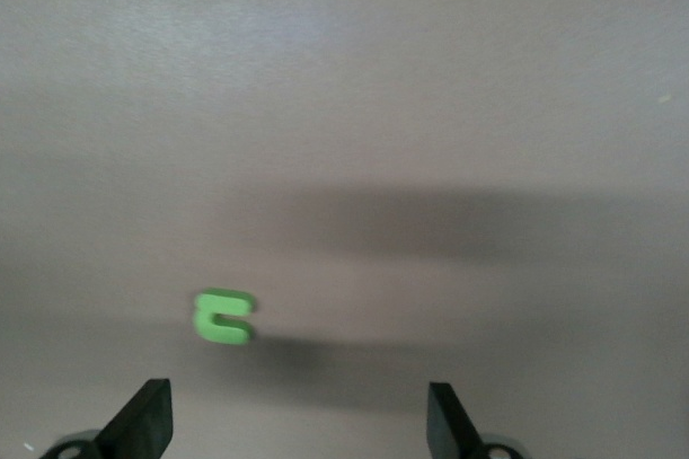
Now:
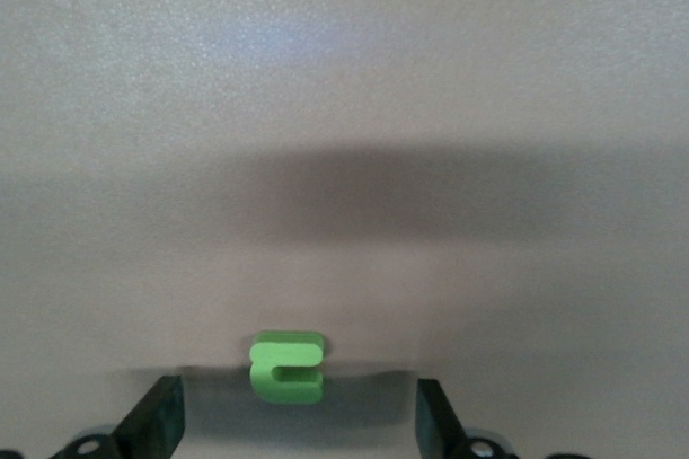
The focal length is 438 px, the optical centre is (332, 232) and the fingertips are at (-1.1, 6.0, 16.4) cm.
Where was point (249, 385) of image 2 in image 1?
[191, 324]
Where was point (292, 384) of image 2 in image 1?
[225, 327]
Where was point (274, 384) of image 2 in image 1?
[211, 326]
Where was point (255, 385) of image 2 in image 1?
[196, 324]
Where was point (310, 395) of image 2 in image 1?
[237, 337]
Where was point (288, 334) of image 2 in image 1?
[226, 291]
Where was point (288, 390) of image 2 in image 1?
[222, 332]
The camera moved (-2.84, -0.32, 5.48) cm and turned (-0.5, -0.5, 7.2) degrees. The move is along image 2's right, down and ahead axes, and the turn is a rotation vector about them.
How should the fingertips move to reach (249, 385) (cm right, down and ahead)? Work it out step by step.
In image 1: (191, 324)
Lens distortion: small
With the camera's turn undone = (191, 324) rotated by (0.5, 0.5, -7.2) degrees = (208, 336)
Disparity in y = 336 - 385 = -49 px
Pixels from centre = 336 - 232 = 104 px
Depth = (focal length * move down - pixels from centre * move ahead) / disparity = (438 * (-0.32) - 104 * 5.48) / (-49) = (-140.16 - 569.92) / (-49) = -710.08 / (-49) = 14.5 cm
Right of the camera = (x - centre x) * depth / focal length = (249 - 332) * 14.5 / 438 = -2.7 cm
Down from the camera = (y - centre y) * depth / focal length = (385 - 232) * 14.5 / 438 = 5.1 cm
Offset = (right, down, depth) - fingertips = (-2.7, 5.1, 14.5) - (-1.1, 6.0, 16.4) = (-1.6, -0.9, -1.9) cm
Is that point where the fingertips would close? maybe
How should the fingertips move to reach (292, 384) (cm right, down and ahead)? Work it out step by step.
In image 1: (225, 327)
Lens distortion: small
With the camera's turn undone = (225, 327) rotated by (0.5, 0.5, -7.2) degrees = (242, 335)
Disparity in x = 242 - 292 = -50 px
Pixels from centre = 242 - 332 = -90 px
Depth = (focal length * move right - pixels from centre * move ahead) / disparity = (438 * (-2.84) - (-90) * 5.48) / (-50) = (-1243.92 - (-493.2)) / (-50) = -750.72 / (-50) = 15.0 cm
Right of the camera = (x - centre x) * depth / focal length = (292 - 332) * 15.0 / 438 = -1.4 cm
Down from the camera = (y - centre y) * depth / focal length = (384 - 232) * 15.0 / 438 = 5.2 cm
Offset = (right, down, depth) - fingertips = (-1.4, 5.2, 15.0) - (-1.1, 6.0, 16.4) = (-0.3, -0.8, -1.4) cm
Is that point where the fingertips would close? yes
